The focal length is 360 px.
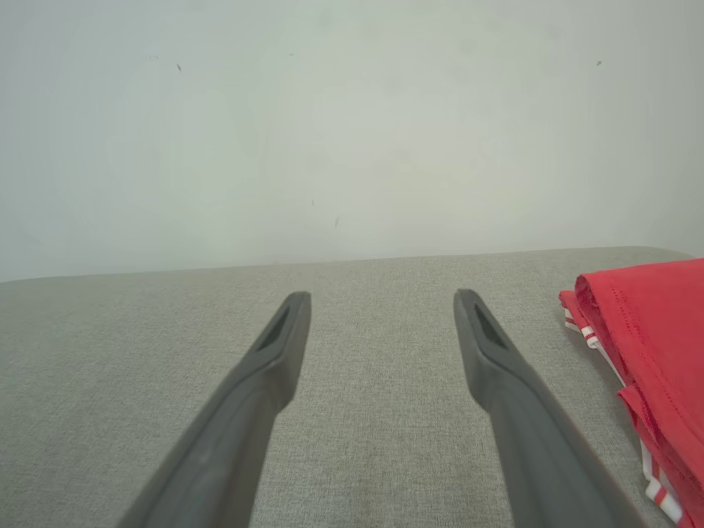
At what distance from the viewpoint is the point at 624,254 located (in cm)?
39.6

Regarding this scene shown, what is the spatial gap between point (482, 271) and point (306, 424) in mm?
252

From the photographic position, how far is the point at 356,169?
21.74 inches

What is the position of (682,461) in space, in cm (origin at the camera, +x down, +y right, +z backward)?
(9.1, 15.3, -13.9)

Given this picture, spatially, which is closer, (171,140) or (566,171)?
(566,171)

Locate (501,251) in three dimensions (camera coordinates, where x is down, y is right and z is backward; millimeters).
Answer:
(-22, 243, -564)

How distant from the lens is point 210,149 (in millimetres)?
575

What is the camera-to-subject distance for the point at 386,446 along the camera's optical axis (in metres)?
0.202

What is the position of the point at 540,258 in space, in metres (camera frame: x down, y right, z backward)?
(-0.007, 0.218, -0.396)

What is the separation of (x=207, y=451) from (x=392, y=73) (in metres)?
0.519

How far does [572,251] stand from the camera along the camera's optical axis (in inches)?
16.42

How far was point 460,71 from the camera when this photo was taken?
1.550ft

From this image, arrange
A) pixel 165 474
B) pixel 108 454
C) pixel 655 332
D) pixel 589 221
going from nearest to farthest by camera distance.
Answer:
pixel 165 474 < pixel 655 332 < pixel 108 454 < pixel 589 221

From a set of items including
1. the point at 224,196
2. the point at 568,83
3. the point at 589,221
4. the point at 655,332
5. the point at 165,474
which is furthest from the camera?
the point at 224,196

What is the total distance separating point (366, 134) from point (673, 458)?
0.491 m

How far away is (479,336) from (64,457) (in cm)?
28.0

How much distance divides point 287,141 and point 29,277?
0.589 meters

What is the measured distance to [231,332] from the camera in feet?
1.081

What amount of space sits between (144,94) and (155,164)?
9.7cm

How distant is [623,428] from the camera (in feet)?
0.602

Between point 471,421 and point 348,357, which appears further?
point 348,357

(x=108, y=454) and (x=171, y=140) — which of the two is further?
(x=171, y=140)

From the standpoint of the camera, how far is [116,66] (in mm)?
543
